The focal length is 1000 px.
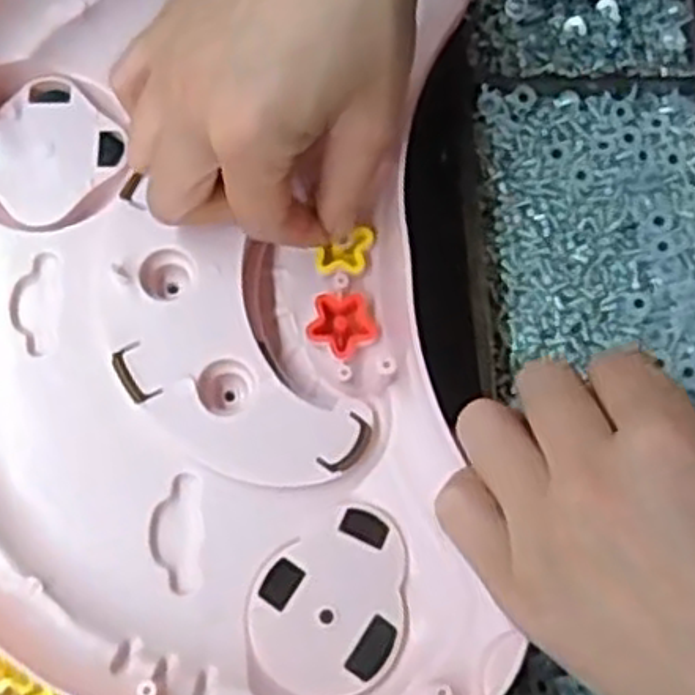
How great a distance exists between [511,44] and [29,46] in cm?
20.2

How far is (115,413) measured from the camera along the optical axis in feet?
1.213

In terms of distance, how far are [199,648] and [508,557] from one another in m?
0.116

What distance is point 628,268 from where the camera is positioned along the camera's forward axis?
398mm

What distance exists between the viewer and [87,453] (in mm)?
366

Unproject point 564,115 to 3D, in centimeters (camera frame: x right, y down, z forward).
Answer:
(9.0, -9.6, 41.2)

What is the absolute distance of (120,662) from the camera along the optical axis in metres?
0.339

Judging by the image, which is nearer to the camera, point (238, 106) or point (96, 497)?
point (238, 106)

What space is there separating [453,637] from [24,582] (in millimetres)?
146

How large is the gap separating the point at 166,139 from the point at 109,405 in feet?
0.327

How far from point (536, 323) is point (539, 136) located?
0.081 meters

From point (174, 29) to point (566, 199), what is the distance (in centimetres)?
17.0

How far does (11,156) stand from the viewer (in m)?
0.400

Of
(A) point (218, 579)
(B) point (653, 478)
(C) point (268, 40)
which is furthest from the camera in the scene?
(A) point (218, 579)

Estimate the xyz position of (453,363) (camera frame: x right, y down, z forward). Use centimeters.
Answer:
(4.4, 0.6, 42.6)

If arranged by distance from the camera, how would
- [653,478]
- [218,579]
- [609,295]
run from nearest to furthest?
[653,478], [218,579], [609,295]

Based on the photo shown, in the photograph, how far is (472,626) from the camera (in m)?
0.345

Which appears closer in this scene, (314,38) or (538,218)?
(314,38)

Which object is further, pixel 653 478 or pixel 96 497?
pixel 96 497

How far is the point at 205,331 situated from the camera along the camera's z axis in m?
0.380

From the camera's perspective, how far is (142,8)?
1.378 feet

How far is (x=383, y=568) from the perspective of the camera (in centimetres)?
36.2

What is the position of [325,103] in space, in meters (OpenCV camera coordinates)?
(-0.007, -0.081, 0.328)
